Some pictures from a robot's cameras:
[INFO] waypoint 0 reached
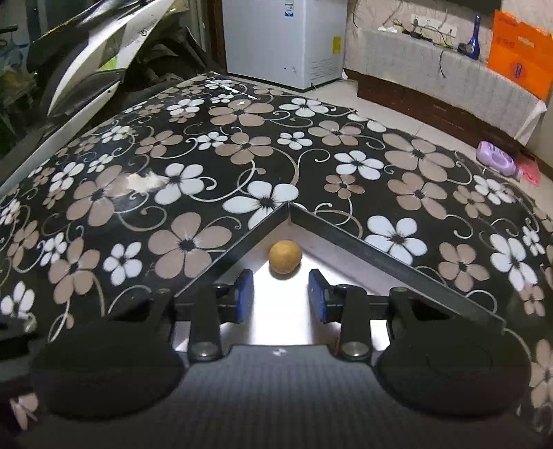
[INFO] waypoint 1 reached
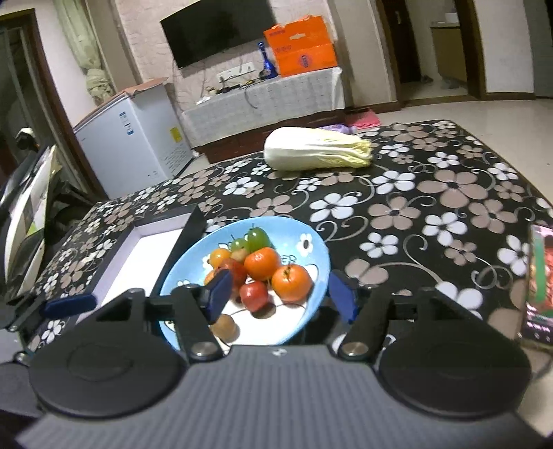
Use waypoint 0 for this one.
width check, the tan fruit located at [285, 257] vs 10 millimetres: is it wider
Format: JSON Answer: {"result": true}
